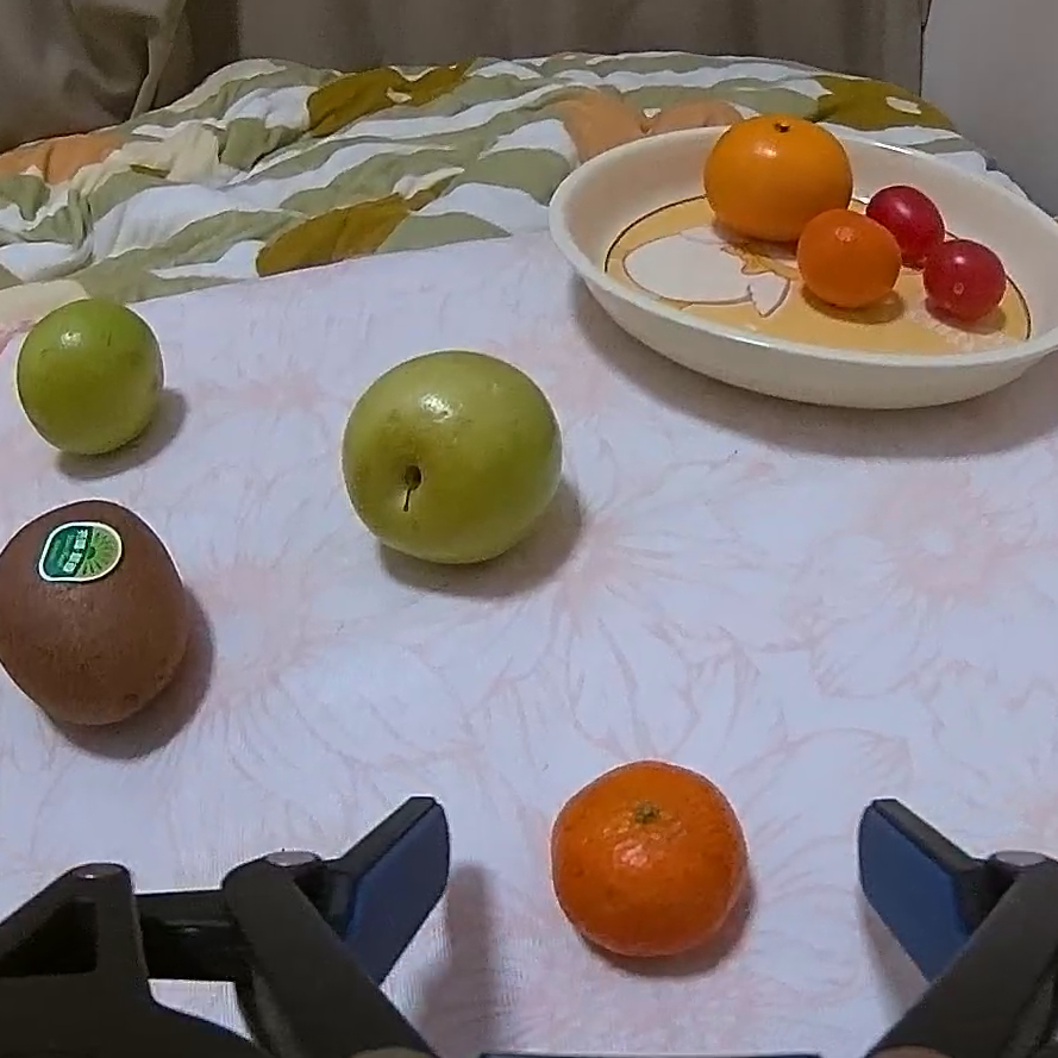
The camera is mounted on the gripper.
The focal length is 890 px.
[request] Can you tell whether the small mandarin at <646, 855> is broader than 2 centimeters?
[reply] Yes.
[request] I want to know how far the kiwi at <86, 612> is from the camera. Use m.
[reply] The depth is 0.171 meters.
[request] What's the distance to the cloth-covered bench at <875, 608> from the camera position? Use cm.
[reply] 22.2 centimeters from the camera.
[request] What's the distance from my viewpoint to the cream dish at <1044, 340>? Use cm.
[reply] I'd estimate 24.7 centimeters.
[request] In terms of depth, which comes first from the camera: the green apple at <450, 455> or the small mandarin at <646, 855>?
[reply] It looks like the small mandarin is nearer.
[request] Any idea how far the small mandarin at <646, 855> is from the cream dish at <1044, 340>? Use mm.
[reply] Looks like 203 millimeters.
